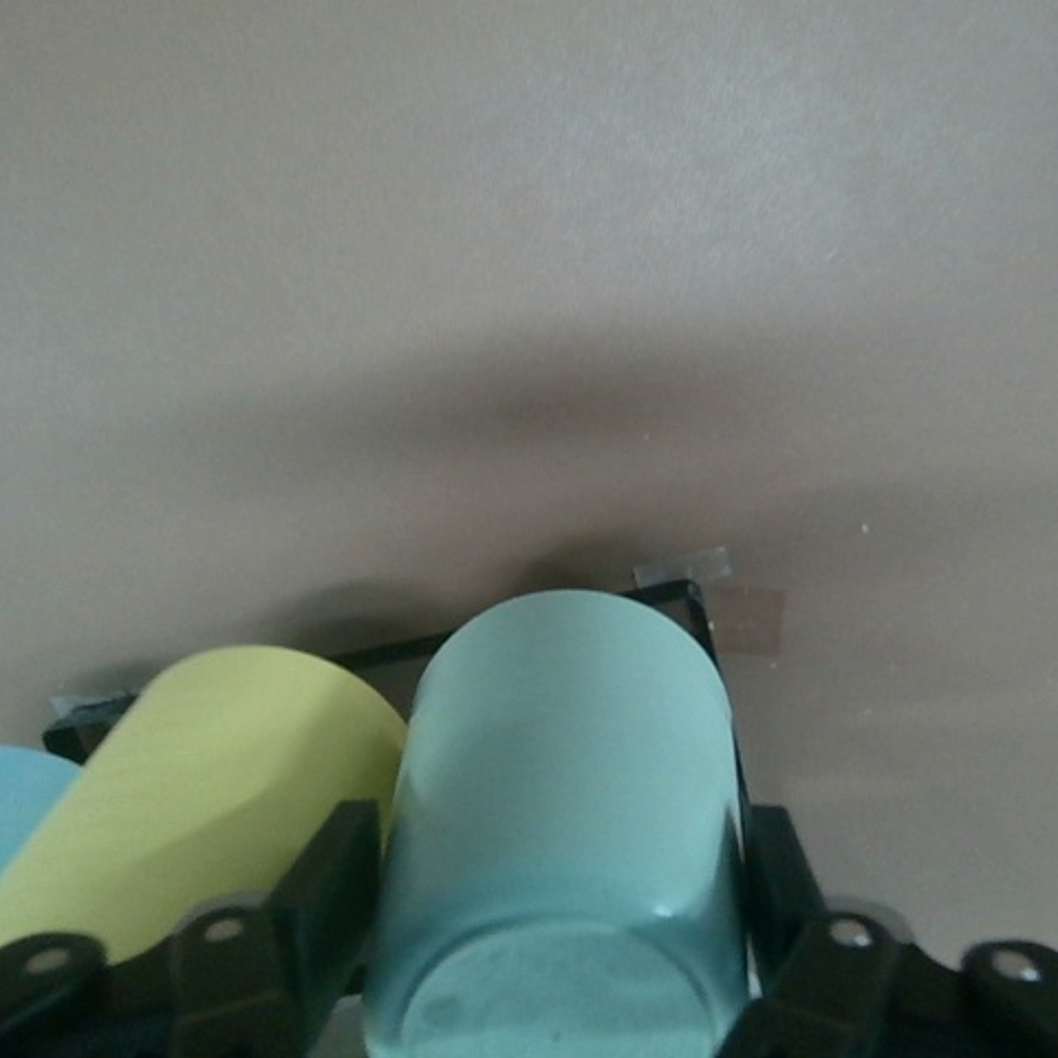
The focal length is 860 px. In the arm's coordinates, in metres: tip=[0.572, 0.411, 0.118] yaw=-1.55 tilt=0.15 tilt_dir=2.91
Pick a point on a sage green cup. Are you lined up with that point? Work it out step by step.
Sage green cup: pixel (556, 772)
Where the gripper would land: (568, 842)
Gap right in the picture ≈ -0.001 m
Gap up in the picture ≈ 0.023 m
Picture right, in the arm's axes = (cos(yaw), sin(yaw)) = (cos(-1.55), sin(-1.55)) = (0.021, -1.000)
Picture up, in the arm's axes = (-sin(yaw), cos(yaw)) = (1.000, 0.021)
Move = gap right * picture right + gap up * picture up = -0.001 * (0.021, -1.000) + 0.023 * (1.000, 0.021) = (0.023, 0.001) m
New position = tip + move = (0.572, 0.411) + (0.023, 0.001) = (0.595, 0.412) m
Length of the move = sqrt(0.023^2 + 0.001^2) = 0.023 m
Lined up (within 0.02 m)? 0.023 >= 0.02, so no
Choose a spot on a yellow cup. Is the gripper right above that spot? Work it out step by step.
Yellow cup: pixel (225, 772)
Where the gripper would land: (568, 842)
Gap right in the picture ≈ -0.068 m
Gap up in the picture ≈ 0.011 m
Picture right, in the arm's axes = (cos(yaw), sin(yaw)) = (cos(-1.55), sin(-1.55)) = (0.021, -1.000)
Picture up, in the arm's axes = (-sin(yaw), cos(yaw)) = (1.000, 0.021)
Move = gap right * picture right + gap up * picture up = -0.068 * (0.021, -1.000) + 0.011 * (1.000, 0.021) = (0.010, 0.068) m
New position = tip + move = (0.572, 0.411) + (0.010, 0.068) = (0.582, 0.479) m
Length of the move = sqrt(0.010^2 + 0.068^2) = 0.069 m
Lined up (within 0.02 m)? 0.069 >= 0.02, so no
